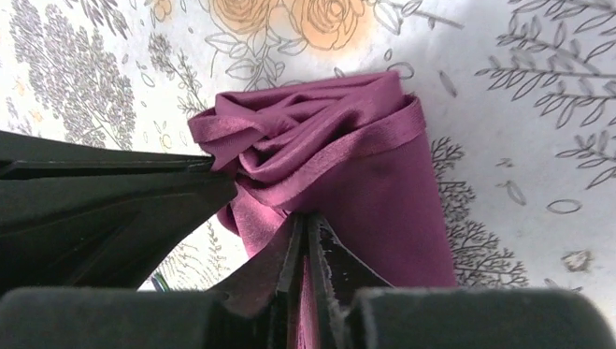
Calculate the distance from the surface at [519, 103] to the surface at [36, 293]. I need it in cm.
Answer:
approximately 11.3 cm
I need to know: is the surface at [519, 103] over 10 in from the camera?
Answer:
no
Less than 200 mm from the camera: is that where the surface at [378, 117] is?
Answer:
yes
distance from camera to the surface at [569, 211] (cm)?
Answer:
approximately 10.8 cm
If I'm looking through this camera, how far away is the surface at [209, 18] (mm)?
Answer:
approximately 167 mm
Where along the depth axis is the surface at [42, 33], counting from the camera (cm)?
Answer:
approximately 25.9 cm
